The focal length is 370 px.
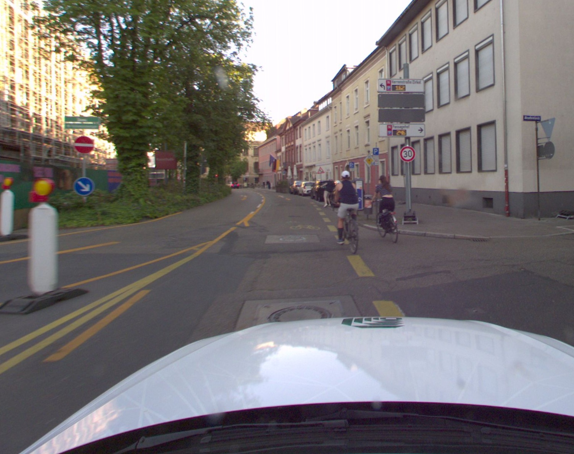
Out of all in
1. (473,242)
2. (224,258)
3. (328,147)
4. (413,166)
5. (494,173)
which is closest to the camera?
(224,258)

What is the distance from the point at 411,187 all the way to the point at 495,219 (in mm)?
10245

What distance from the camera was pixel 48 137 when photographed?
4079 centimetres

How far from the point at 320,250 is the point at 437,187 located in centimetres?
1300

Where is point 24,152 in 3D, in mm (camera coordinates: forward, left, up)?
(17475, 10319, 3175)

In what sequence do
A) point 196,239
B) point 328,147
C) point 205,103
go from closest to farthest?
point 196,239
point 205,103
point 328,147

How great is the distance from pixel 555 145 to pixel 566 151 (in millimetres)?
549

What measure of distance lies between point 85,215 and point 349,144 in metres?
27.2

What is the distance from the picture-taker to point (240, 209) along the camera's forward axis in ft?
66.8

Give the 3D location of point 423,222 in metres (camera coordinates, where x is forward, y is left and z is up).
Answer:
(12.37, -4.83, 0.09)

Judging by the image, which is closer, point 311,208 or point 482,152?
point 482,152

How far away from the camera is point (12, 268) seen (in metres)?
7.77

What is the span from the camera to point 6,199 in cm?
1097

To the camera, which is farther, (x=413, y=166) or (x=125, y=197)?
(x=413, y=166)

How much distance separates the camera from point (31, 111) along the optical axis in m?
38.2

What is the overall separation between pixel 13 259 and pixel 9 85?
119 feet

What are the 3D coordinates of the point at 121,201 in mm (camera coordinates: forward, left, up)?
(15404, 5899, 1055)

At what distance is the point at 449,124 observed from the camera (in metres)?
16.7

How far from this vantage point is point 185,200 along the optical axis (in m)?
21.1

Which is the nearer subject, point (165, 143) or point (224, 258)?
point (224, 258)

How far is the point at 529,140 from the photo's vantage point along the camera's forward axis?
1162cm

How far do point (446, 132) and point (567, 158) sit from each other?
6.29 metres

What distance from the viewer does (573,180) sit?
462 inches
